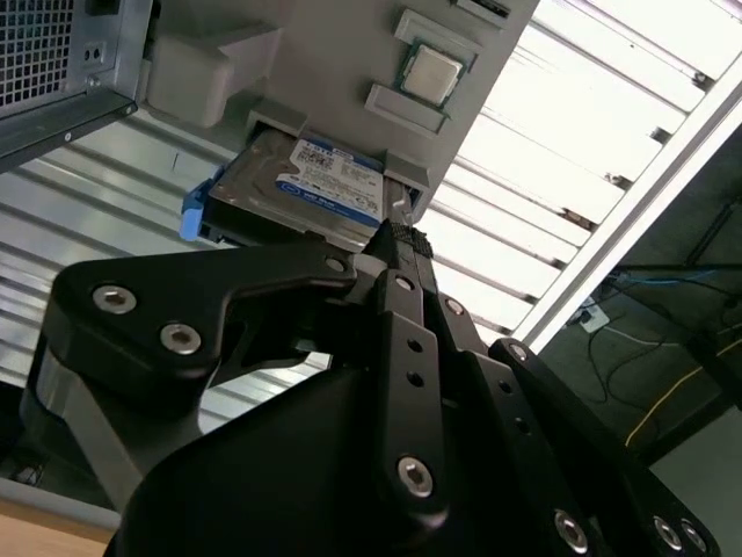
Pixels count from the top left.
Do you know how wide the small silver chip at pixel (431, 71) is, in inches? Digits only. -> 1.3
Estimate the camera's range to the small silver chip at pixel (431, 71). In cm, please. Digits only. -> 29.7
